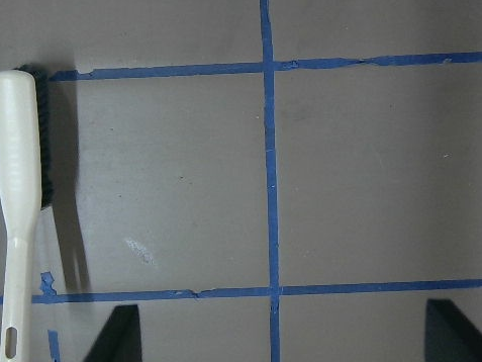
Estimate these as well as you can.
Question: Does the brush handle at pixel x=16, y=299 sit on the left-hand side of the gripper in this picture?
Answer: yes

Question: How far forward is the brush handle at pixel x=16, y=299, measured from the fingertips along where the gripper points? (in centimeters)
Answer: 25.5 cm

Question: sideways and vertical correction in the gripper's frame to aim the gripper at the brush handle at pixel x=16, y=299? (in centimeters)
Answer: 22.0 cm left and 11.3 cm down

